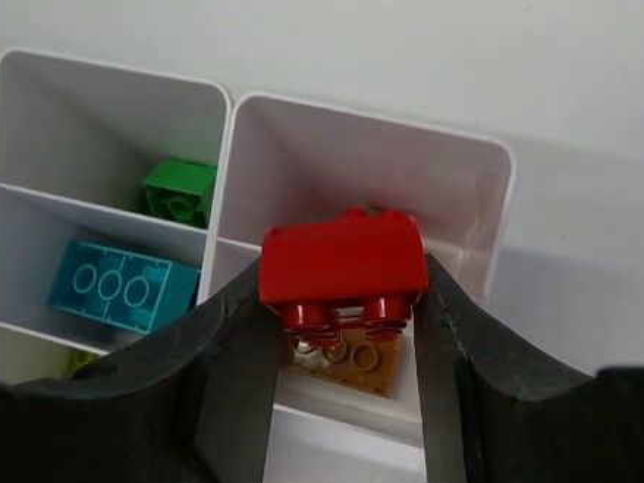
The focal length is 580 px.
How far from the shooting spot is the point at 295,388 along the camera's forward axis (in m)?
0.298

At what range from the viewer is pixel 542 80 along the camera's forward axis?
0.320 meters

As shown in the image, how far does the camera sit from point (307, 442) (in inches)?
11.59

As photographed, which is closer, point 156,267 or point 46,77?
point 46,77

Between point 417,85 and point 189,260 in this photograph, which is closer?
point 189,260

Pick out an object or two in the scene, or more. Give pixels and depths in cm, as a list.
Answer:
- green brick [179,193]: 28.2 cm
- red brick [338,262]: 11.3 cm

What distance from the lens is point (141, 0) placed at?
38.1 cm

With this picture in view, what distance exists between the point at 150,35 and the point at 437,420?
348 millimetres

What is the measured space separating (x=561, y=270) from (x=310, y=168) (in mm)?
147

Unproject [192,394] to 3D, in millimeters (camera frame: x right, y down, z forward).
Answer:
(-16, 19, 75)

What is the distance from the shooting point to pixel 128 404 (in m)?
0.058

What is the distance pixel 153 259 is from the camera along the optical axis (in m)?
0.259

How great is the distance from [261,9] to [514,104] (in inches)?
6.71

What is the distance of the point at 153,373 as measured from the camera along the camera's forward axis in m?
0.078

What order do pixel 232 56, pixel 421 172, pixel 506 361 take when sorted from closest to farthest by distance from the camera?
pixel 506 361 < pixel 421 172 < pixel 232 56

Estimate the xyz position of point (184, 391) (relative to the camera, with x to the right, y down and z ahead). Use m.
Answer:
(-0.017, 0.018, 0.074)

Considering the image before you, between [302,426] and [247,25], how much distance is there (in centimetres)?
24.1

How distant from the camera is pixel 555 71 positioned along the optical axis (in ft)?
1.048
